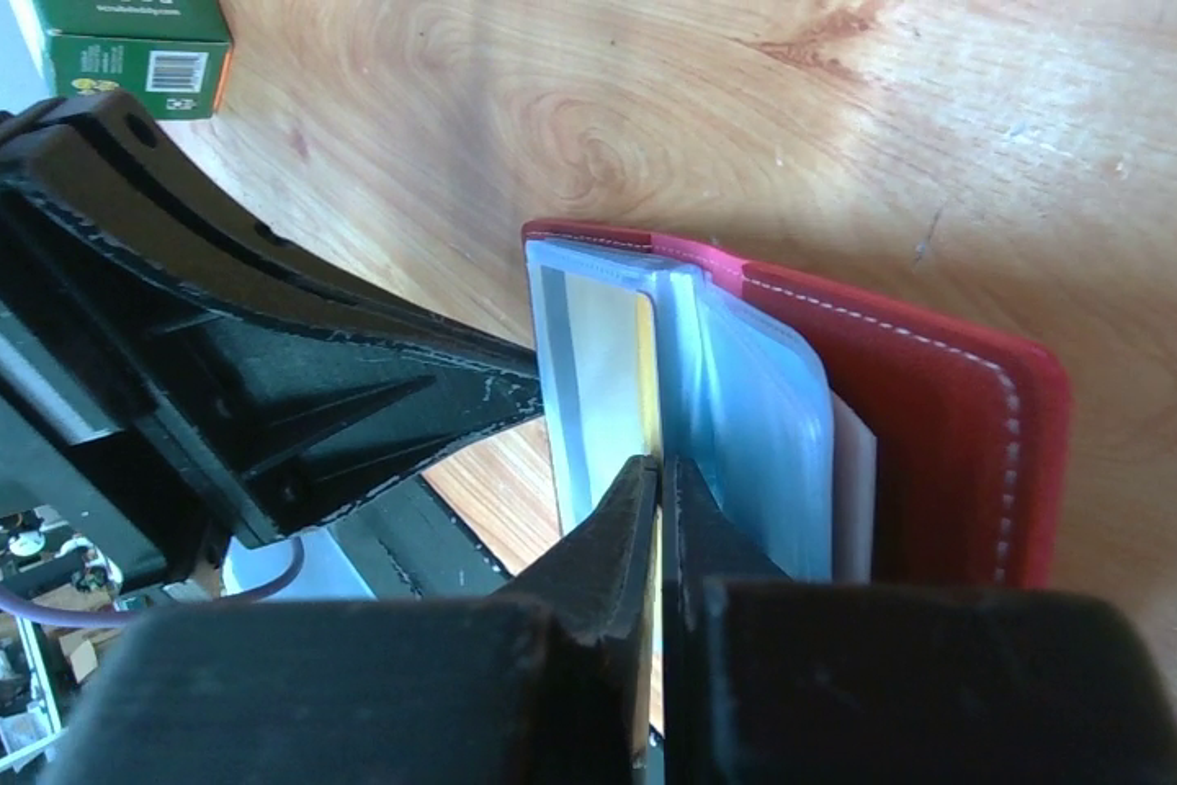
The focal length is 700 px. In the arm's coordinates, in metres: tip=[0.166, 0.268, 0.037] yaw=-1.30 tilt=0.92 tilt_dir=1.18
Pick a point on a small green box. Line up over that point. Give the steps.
Small green box: at (146, 48)
Where the gripper would land: (714, 436)
Offset right in the picture ≈ -0.303 m
Offset up in the picture ≈ 0.104 m
Picture right, in the arm's axes = (cos(yaw), sin(yaw)) = (cos(-1.30), sin(-1.30)) = (0.267, -0.964)
Picture up, in the arm's axes = (-sin(yaw), cos(yaw)) = (0.964, 0.267)
Move = offset right × picture right + offset up × picture up = -0.303 × (0.267, -0.964) + 0.104 × (0.964, 0.267) = (0.019, 0.320) m
Goal = tip + move = (0.166, 0.268) + (0.019, 0.320) = (0.185, 0.588) m
Length of the move = √(0.019² + 0.320²) = 0.321 m
Lined up before moving (within 0.02 m)? 0.321 ≥ 0.02, so no
